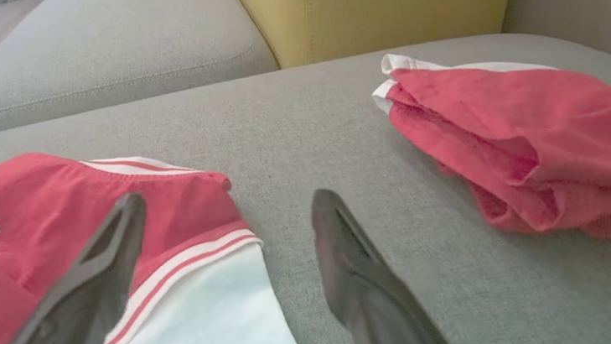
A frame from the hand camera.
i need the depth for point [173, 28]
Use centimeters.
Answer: Maybe 67.3 cm.
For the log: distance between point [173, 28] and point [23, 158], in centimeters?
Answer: Somewhere around 50.0 cm.
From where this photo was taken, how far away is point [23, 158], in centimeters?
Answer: That's 23.4 cm.
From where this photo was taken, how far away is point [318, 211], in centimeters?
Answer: 10.3 cm.
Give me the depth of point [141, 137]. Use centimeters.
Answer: 34.8 cm or so.
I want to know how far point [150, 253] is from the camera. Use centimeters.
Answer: Approximately 22.2 cm.
